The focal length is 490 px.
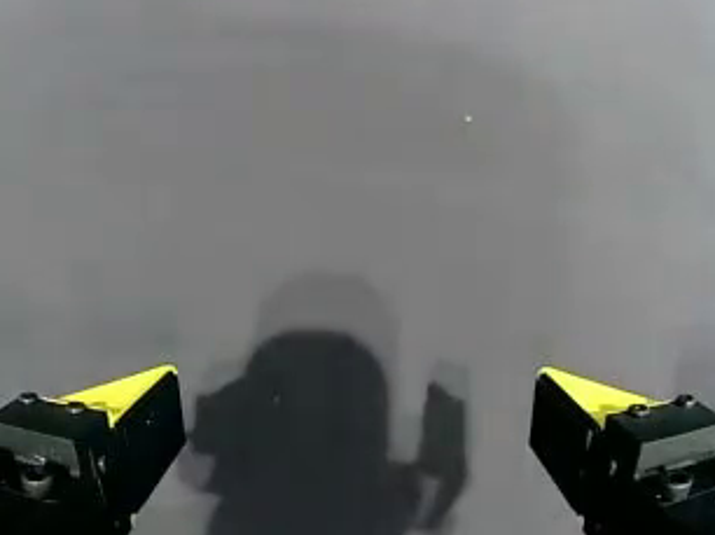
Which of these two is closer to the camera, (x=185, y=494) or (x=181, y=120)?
(x=185, y=494)

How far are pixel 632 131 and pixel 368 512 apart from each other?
25.3 cm

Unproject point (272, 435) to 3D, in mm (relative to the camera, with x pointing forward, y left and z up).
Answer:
(223, 40, -81)

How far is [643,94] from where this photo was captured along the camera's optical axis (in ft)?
0.831

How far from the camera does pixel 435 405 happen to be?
8.97 inches

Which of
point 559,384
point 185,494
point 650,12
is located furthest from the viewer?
point 650,12

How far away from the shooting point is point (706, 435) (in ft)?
0.213

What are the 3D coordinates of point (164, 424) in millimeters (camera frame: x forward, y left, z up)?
(99, 42, -35)

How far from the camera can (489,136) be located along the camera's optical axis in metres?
0.245

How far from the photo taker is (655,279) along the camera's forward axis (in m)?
0.240

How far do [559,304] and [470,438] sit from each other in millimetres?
80

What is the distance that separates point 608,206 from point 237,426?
0.223 m

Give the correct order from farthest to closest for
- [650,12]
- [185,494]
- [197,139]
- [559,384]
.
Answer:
[650,12], [197,139], [185,494], [559,384]

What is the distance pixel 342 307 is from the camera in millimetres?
232

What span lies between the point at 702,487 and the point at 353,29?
260 millimetres

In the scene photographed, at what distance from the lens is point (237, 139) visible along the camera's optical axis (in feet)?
0.784

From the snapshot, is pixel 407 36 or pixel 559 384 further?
pixel 407 36

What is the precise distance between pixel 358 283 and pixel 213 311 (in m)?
0.071

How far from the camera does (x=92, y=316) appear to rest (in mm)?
225

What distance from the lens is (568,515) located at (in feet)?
0.732

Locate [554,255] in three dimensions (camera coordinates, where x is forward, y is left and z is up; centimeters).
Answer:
(23.9, -10.1, 0.4)

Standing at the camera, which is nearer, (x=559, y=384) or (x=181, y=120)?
(x=559, y=384)

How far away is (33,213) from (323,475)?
205mm
